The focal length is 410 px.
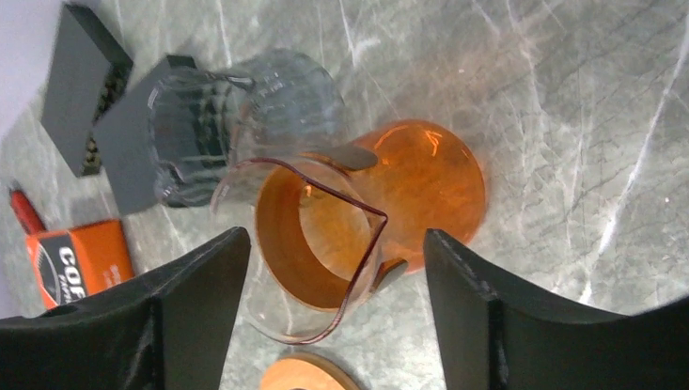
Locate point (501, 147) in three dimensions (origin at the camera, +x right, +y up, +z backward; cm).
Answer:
(8.7, 2.7, -22.2)

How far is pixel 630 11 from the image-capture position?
17.9 cm

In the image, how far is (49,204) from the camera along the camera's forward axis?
23.12 inches

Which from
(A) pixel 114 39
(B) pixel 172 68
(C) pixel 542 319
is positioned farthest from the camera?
(A) pixel 114 39

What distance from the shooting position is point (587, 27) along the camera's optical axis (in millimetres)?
189

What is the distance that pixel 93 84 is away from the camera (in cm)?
40.7

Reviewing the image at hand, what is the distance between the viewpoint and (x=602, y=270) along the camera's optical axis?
206 mm

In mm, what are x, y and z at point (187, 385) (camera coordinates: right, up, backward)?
(-36, -44, -95)

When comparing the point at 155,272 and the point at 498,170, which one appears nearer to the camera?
the point at 155,272

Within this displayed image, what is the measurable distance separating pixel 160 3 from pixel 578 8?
340mm

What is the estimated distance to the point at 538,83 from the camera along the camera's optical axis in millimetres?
206

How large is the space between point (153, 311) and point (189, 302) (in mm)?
17

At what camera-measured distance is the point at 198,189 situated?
26.3cm

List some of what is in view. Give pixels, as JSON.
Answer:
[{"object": "orange glass carafe", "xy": [369, 209]}]

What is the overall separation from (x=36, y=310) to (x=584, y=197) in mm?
837

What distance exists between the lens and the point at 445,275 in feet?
0.372

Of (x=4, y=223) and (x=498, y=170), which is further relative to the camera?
(x=4, y=223)
